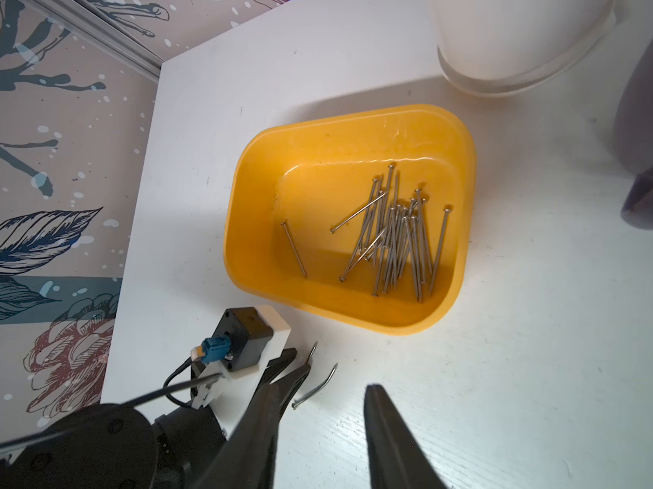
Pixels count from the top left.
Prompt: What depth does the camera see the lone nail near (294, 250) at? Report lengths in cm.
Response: Approximately 32.9 cm.

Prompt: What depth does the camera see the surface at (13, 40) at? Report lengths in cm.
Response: Approximately 43.5 cm.

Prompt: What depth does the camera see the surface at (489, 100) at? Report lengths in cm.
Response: Approximately 24.6 cm.

